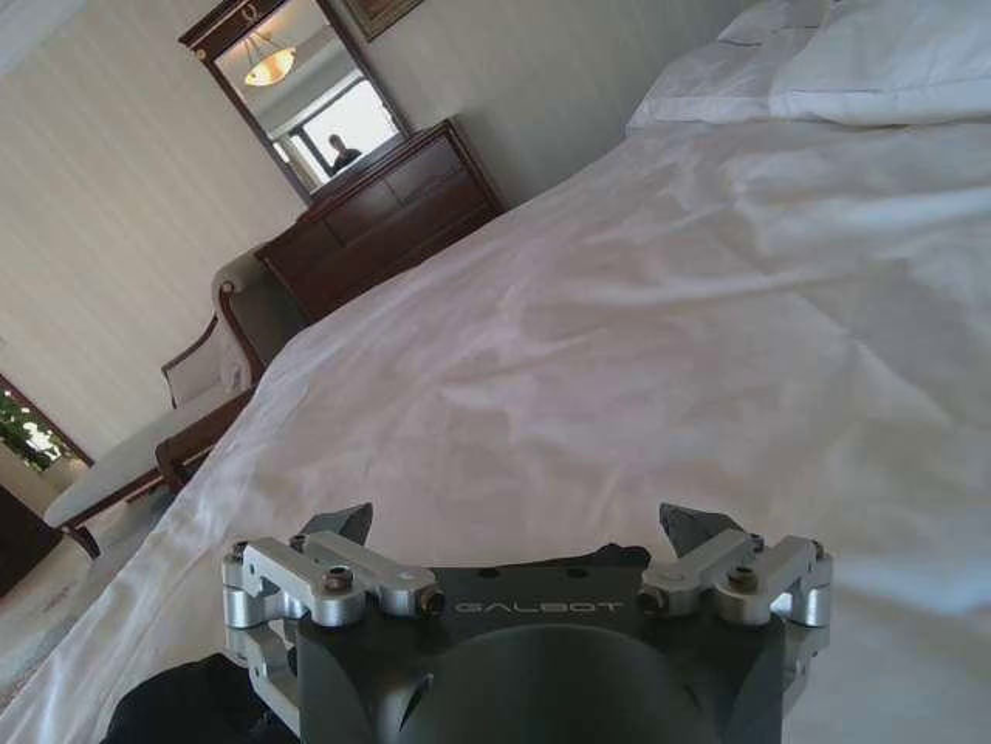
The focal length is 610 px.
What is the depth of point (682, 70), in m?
1.30
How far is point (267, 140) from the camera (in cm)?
318.1
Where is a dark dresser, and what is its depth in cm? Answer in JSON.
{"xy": [425, 194], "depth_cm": 288.4}
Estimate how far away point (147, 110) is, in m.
3.19
